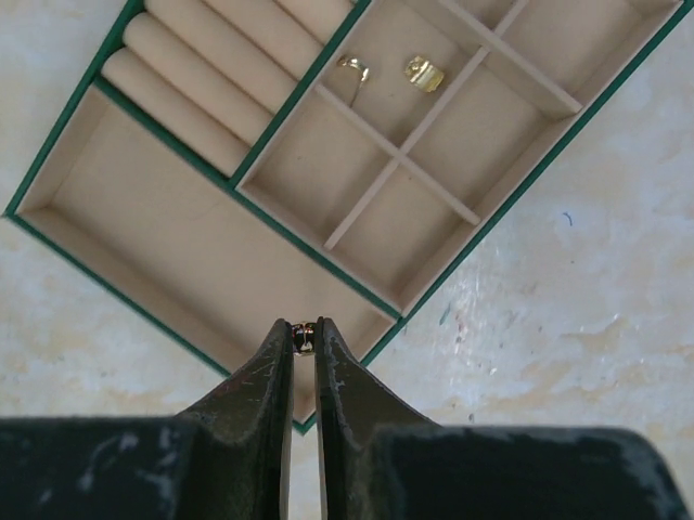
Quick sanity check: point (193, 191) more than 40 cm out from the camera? No.
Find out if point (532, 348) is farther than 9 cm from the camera Yes.
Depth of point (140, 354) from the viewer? About 21.9 cm.
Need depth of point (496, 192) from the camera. About 18.5 cm.
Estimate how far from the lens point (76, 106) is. About 17.0 cm.
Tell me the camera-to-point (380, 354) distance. About 21.8 cm.
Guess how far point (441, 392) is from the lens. About 22.0 cm.
